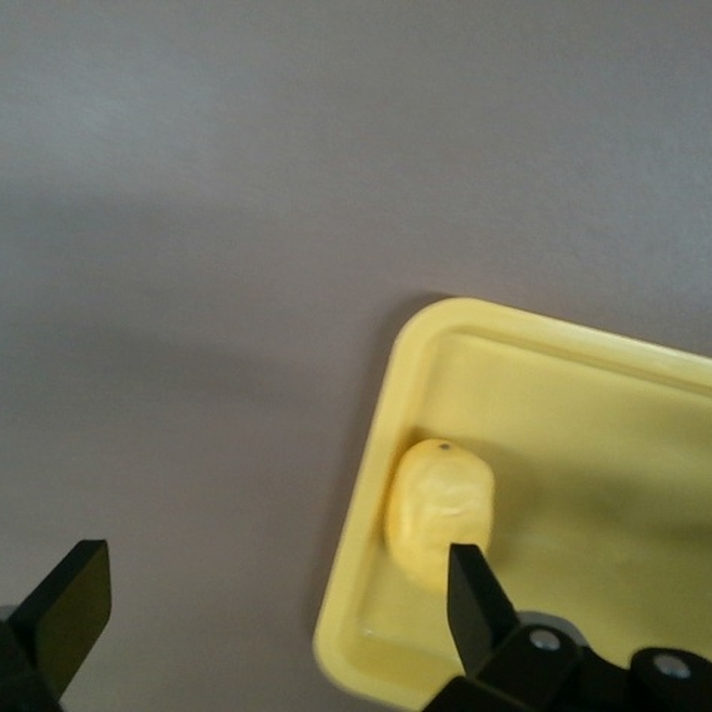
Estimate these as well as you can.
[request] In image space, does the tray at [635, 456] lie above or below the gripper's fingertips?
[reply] Above.
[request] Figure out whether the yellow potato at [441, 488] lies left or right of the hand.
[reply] Right.
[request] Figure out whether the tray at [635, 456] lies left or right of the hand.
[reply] Right.
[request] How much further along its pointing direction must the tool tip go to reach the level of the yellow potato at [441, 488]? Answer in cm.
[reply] 12.9 centimetres.
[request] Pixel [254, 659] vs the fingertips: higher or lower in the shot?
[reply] Lower.
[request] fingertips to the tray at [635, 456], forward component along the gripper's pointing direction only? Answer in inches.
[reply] 5.2 inches.
